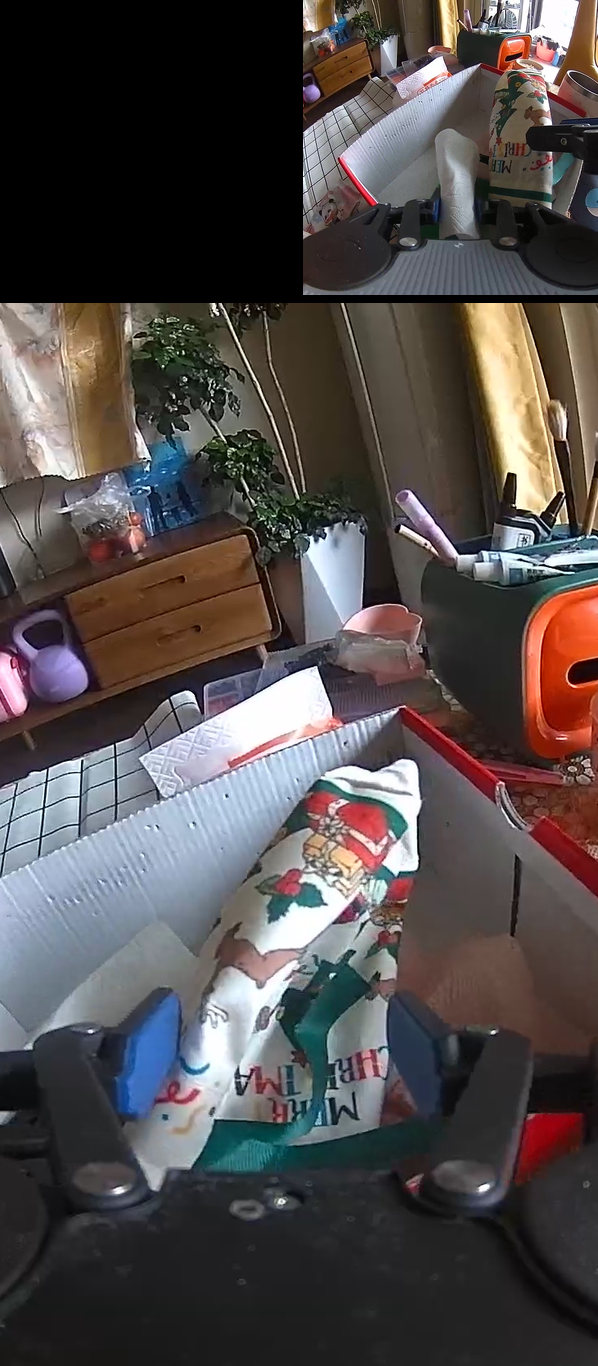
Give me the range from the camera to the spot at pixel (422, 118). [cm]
24.6
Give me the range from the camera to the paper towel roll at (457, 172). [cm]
13.5
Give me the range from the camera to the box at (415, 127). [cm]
24.2
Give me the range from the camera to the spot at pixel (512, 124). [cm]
14.4
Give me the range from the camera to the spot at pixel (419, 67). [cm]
40.0
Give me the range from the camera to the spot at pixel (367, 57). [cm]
120.9
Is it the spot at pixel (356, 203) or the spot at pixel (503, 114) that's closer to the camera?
spot at pixel (503, 114)
